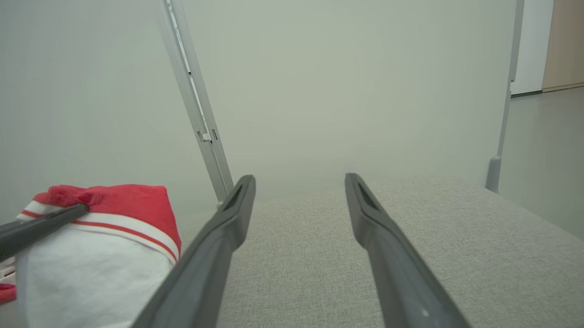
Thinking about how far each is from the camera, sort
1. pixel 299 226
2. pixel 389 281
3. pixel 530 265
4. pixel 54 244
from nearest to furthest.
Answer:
pixel 389 281 → pixel 54 244 → pixel 530 265 → pixel 299 226

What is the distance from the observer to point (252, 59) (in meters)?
0.663

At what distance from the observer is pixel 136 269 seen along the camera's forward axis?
197 millimetres

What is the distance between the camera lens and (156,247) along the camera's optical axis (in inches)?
8.36

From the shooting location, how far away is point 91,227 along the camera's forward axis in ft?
0.642

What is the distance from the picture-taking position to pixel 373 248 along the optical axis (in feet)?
0.253

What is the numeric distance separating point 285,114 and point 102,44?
577 mm

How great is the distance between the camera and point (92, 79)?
2.185ft

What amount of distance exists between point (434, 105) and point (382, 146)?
207mm

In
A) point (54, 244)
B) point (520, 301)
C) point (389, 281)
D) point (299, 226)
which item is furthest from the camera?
point (299, 226)

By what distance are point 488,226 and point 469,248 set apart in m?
0.067

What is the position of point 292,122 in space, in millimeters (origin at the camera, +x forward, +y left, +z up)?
(726, -4, 131)

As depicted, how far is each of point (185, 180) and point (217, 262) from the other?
31.39 inches

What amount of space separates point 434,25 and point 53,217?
35.00 inches

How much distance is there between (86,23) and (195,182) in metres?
0.563

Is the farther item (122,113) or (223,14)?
(122,113)

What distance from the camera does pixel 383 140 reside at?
0.751 m

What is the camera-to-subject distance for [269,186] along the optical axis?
800 mm

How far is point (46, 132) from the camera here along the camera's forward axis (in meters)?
0.711

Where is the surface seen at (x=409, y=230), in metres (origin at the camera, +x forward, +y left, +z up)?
(0.333, -0.175, -0.100)

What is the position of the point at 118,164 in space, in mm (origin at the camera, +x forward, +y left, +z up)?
(757, 592, -4)

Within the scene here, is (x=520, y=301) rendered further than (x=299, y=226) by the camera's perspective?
No

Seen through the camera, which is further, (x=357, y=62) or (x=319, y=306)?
(x=357, y=62)
